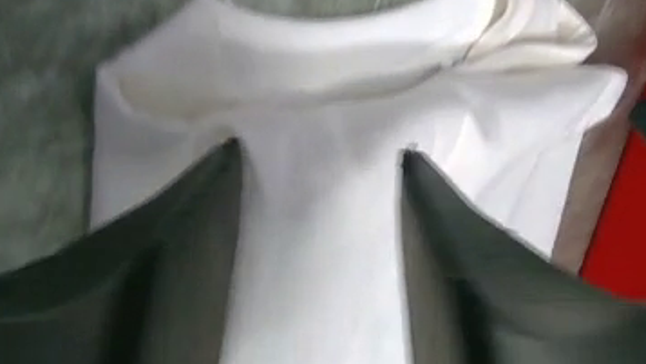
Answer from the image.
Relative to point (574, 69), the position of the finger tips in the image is lower.
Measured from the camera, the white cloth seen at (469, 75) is 274 mm away.
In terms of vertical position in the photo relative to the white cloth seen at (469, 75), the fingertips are further down.
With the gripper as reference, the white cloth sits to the right.
